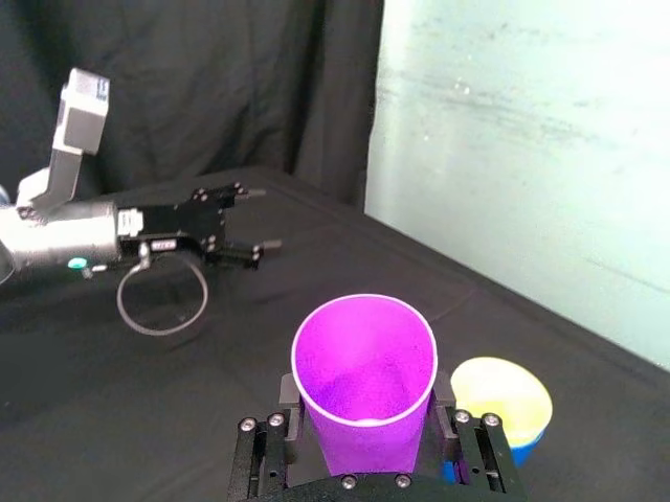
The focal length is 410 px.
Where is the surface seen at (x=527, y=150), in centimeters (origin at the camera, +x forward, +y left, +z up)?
(72.5, -33.2, 19.1)

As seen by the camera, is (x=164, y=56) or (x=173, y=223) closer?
(x=173, y=223)

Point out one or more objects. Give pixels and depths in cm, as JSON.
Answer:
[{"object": "blue cup", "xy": [523, 450], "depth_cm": 25.3}, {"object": "yellow-green cup", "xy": [500, 394], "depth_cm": 27.1}]

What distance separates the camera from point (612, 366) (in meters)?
0.420

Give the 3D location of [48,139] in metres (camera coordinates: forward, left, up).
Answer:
(0.678, 0.482, 0.196)

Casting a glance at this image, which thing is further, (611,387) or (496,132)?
(496,132)

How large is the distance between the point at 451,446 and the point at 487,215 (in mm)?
740

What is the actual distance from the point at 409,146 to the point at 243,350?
2.216 feet

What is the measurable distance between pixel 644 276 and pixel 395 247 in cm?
39.2

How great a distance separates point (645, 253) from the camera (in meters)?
0.623

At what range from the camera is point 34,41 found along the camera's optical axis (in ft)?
2.009

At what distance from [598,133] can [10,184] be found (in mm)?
948

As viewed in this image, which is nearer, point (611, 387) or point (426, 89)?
point (611, 387)

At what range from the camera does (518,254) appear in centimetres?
79.7

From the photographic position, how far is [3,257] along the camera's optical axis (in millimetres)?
340

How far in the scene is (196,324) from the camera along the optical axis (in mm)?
456

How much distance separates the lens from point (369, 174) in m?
1.078

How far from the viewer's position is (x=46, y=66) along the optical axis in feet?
2.079
